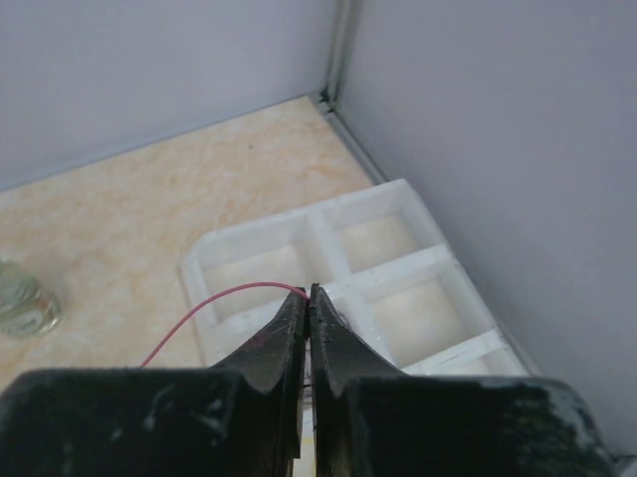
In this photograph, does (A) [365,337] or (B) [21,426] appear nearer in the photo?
(B) [21,426]

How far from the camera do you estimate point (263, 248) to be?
21.49 inches

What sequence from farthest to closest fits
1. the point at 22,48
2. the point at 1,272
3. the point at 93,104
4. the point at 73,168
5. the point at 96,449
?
the point at 73,168, the point at 93,104, the point at 22,48, the point at 1,272, the point at 96,449

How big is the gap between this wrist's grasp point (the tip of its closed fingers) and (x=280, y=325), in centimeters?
4.7

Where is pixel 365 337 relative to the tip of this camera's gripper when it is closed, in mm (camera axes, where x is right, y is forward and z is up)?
(57, 289, -87)

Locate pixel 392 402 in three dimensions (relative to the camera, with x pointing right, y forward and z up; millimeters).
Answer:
(6, 32, -13)

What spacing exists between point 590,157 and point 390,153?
33.6 cm

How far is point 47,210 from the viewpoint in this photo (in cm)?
55.2

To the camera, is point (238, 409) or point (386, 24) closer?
point (238, 409)

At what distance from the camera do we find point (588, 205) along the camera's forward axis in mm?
412

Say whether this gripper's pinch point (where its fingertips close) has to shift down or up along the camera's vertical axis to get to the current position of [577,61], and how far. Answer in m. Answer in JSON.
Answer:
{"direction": "up", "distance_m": 0.193}

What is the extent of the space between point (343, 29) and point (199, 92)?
256 millimetres

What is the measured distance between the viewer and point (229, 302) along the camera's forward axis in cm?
51.3

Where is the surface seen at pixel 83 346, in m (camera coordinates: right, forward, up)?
(-0.289, 0.473, -0.128)

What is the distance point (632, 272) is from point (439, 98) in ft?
1.02

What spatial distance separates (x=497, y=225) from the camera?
0.53 meters

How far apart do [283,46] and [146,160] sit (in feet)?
0.93

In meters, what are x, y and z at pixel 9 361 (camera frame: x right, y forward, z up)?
(-0.365, 0.456, -0.141)

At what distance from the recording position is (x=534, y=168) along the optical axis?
0.45m

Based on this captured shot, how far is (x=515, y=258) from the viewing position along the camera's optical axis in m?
0.53

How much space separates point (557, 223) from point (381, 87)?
34.2 cm

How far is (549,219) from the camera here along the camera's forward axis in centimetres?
46.0

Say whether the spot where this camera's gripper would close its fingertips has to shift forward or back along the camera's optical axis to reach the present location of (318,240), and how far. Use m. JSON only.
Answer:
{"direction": "forward", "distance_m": 0.343}

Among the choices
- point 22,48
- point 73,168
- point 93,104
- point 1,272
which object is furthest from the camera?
point 73,168

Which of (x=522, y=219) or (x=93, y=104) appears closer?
(x=522, y=219)

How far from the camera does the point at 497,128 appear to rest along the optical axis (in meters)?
0.47

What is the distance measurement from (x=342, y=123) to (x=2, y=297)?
568 mm
